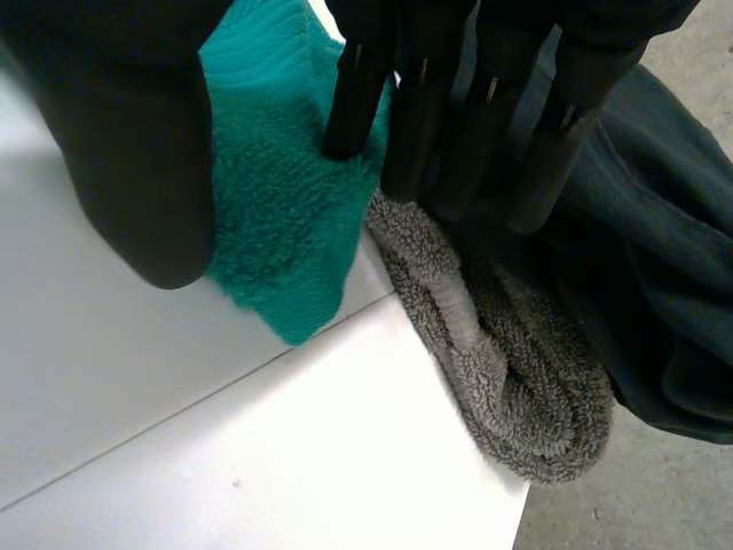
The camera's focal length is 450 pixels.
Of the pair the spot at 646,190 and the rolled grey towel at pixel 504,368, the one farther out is the rolled grey towel at pixel 504,368.
